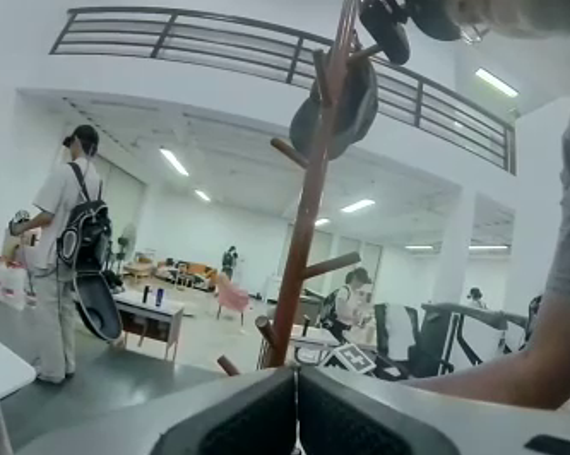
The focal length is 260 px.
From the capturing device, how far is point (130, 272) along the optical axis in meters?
5.332

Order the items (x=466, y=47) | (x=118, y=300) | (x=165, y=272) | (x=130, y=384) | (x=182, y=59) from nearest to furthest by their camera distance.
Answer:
(x=130, y=384), (x=118, y=300), (x=182, y=59), (x=466, y=47), (x=165, y=272)

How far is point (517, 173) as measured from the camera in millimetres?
2546

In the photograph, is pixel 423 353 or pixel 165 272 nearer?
pixel 423 353

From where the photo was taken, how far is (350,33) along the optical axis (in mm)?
425

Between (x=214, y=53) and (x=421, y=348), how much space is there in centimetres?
344.5

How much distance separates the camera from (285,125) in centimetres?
228.4

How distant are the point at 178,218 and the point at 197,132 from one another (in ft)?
10.974

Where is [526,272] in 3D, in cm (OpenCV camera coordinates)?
(264.0, 46.5, 216.5)

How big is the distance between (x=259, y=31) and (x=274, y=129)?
1267 mm

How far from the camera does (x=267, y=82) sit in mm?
2289

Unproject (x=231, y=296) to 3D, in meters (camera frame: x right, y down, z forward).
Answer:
(-0.997, 1.291, 4.671)

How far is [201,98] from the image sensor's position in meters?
2.223

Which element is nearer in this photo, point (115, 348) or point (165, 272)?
point (115, 348)

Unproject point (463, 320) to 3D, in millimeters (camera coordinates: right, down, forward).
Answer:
(1357, 702, 1653)

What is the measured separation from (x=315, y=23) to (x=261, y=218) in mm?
4425

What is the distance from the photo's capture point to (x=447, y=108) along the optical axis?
2721mm

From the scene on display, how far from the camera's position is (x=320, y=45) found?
2564 millimetres

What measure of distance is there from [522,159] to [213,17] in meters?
4.038

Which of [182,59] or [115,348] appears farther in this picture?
[182,59]

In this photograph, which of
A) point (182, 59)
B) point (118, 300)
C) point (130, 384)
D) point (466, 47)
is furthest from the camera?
point (466, 47)

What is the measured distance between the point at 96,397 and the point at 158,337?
925 mm

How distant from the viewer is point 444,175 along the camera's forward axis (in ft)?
7.964
